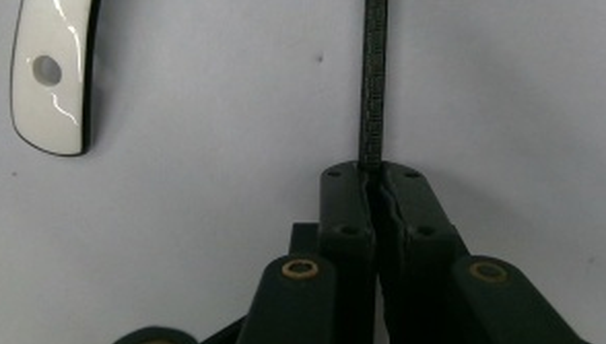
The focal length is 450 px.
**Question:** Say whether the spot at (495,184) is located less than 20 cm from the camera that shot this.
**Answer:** yes

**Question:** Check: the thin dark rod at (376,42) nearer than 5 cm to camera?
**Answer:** no

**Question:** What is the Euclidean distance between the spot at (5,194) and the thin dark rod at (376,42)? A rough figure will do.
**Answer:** 9 cm

